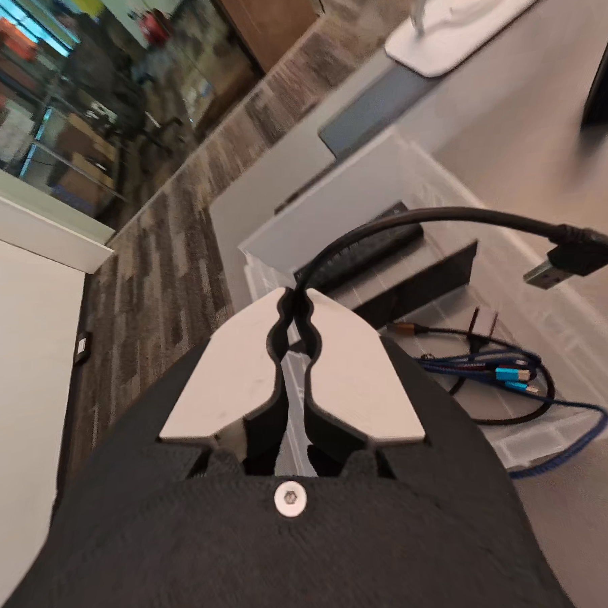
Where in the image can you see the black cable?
(412, 219)

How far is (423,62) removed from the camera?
42.6 cm

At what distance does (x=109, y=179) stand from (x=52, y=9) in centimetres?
279.4

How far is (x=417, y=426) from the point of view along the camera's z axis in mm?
66

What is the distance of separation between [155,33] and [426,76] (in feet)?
22.441

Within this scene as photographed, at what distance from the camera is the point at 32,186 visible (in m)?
2.429

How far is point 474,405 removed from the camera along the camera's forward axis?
249 millimetres

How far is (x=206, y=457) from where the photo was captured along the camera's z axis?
2.35 inches

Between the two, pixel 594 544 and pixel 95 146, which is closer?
pixel 594 544

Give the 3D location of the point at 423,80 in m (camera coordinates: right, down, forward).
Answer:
(0.178, -0.333, 0.420)

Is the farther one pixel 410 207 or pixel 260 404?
pixel 410 207

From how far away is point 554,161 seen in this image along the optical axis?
0.949 feet

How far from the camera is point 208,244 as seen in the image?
75.07 inches

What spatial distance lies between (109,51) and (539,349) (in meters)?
5.783

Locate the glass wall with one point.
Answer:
[56, 92]

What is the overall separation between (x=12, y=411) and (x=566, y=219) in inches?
110.53

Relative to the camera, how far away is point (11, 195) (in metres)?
2.349

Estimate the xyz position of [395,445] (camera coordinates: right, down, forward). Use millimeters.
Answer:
(21, 33, 62)

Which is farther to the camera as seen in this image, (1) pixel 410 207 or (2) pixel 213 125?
(2) pixel 213 125
